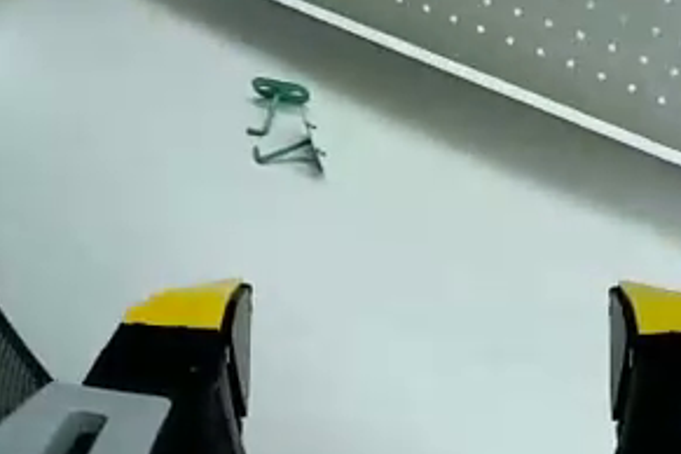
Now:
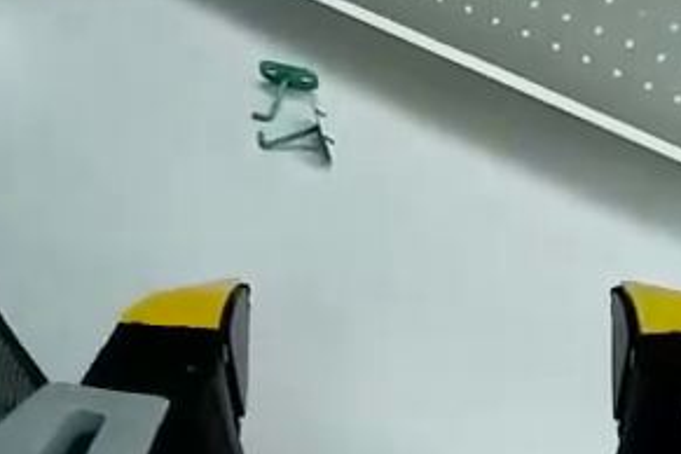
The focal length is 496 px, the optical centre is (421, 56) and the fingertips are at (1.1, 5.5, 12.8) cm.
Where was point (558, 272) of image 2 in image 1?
[551, 274]
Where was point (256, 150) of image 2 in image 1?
[251, 164]
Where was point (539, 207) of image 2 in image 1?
[529, 210]
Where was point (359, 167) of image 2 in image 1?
[353, 177]
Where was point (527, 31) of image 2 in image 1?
[512, 38]
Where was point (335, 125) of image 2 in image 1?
[326, 137]
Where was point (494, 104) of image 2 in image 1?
[485, 111]
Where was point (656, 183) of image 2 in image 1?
[644, 183]
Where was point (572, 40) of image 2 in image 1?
[555, 46]
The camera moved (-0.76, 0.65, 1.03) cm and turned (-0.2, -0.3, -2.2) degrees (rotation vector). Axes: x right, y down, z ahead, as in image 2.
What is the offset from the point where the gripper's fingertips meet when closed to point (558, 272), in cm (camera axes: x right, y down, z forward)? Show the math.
Same point in image 1: (551, 274)
Lens distortion: too large to triangulate
Depth by eye ≈ 25.1 cm
Right of the camera ≈ 7.7 cm
Down from the camera ≈ 12.1 cm
From the fingertips = (right, down, depth) - fingertips = (7.7, 12.1, 25.1) - (1.1, 5.5, 12.8) = (6.6, 6.6, 12.3) cm
If I closed now, would that point be between the fingertips? no
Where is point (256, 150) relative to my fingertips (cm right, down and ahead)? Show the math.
Same point in image 1: (251, 164)
Lens distortion: small
With the camera's turn undone = (251, 164) rotated by (0.2, 0.3, 2.2) degrees = (250, 155)
Shift in x = 250 - 256 = -6 px, too small to triangulate
Depth by eye ≈ 29.2 cm
Right of the camera ≈ -10.2 cm
Down from the camera ≈ 5.9 cm
From the fingertips = (right, down, depth) - fingertips = (-10.2, 5.9, 29.2) - (1.1, 5.5, 12.8) = (-11.3, 0.4, 16.4) cm
If I closed now, would that point be between the fingertips? no
